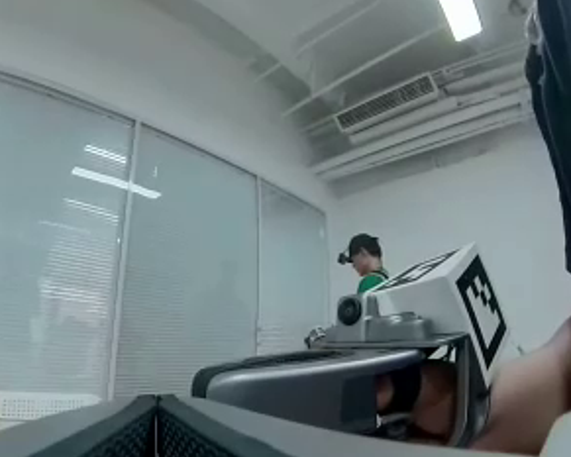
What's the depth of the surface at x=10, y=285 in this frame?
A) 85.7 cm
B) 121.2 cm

A

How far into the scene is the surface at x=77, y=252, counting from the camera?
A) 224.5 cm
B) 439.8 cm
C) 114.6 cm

C

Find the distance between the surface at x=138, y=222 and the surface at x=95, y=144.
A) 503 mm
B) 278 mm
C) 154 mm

A

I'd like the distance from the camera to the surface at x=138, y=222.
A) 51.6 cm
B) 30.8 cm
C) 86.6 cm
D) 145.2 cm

D

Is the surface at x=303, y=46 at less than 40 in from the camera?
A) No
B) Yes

A

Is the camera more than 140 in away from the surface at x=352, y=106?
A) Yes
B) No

B

